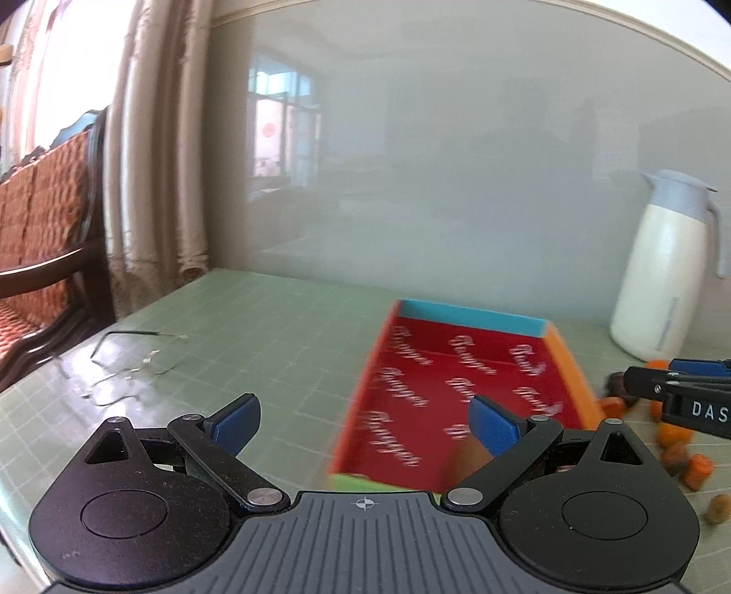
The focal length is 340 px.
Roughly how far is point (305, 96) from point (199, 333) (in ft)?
1.373

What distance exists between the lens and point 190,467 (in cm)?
7.5

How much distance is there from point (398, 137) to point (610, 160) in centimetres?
33.8

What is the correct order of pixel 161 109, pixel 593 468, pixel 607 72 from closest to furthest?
pixel 593 468
pixel 607 72
pixel 161 109

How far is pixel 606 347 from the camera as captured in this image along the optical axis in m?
0.392

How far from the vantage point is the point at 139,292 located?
0.540 metres

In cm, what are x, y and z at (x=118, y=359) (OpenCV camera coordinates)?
(-26.7, 4.7, 29.7)

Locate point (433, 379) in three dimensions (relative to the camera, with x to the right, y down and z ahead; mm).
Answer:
(66, 61, 319)

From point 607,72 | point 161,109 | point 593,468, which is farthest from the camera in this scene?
point 161,109

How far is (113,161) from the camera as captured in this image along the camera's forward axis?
0.449 metres

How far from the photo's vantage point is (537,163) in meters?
0.425

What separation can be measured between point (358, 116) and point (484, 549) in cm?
56.1

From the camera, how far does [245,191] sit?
582mm

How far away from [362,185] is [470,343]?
1.029 feet

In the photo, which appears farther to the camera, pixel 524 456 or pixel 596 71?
pixel 596 71

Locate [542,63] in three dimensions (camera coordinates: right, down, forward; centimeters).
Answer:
(26.7, -38.1, 35.8)

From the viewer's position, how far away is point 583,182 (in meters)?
0.411

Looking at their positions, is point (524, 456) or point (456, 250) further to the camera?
point (456, 250)

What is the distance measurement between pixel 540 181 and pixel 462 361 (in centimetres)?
30.7

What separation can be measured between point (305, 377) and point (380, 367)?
0.073 m

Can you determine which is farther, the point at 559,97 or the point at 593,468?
the point at 559,97

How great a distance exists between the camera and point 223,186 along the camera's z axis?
23.24 inches

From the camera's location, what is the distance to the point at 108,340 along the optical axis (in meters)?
0.329
